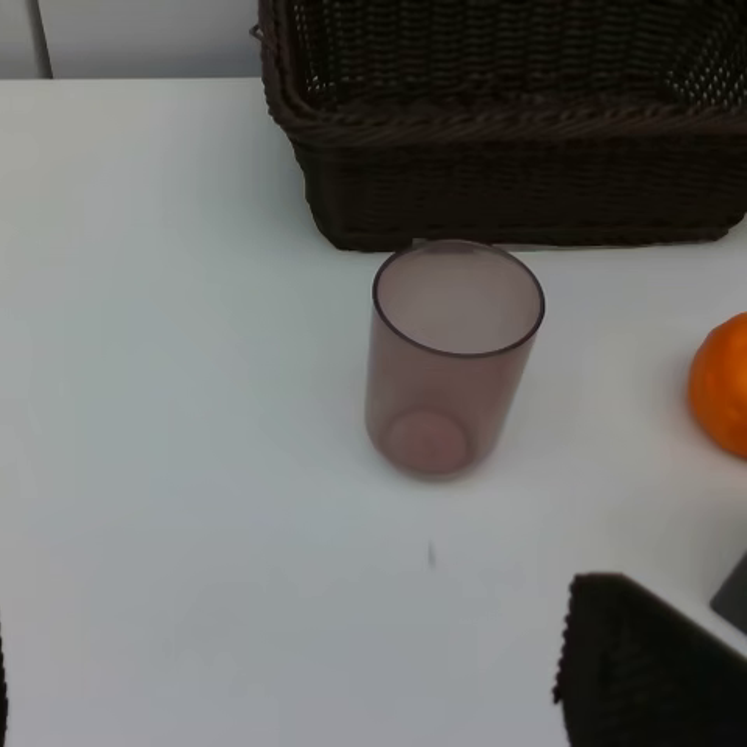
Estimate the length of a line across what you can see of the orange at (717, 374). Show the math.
Real size ≈ 5.3 cm
Endpoints: (717, 329), (717, 442)
Apparent size = 442 - 329 = 113 px
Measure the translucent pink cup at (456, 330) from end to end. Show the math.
Real size ≈ 10.4 cm
Endpoints: (447, 475), (462, 242)
Apparent size = sqrt((462 - 447)^2 + (475 - 242)^2) = 233 px
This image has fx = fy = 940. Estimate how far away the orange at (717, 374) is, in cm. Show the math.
Depth = focal length * real size / apparent size = 940 * 5.3 / 113 = 44.1 cm
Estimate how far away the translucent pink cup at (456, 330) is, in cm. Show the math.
Depth = focal length * real size / apparent size = 940 * 10.4 / 233 = 42.0 cm
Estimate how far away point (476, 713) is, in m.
0.37
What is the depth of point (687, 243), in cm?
53.9
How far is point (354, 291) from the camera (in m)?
0.52
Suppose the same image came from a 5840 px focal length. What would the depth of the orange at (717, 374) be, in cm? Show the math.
Depth = focal length * real size / apparent size = 5840 * 5.3 / 113 = 273.9 cm
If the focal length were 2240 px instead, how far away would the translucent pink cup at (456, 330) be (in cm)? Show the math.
Depth = focal length * real size / apparent size = 2240 * 10.4 / 233 = 100.0 cm
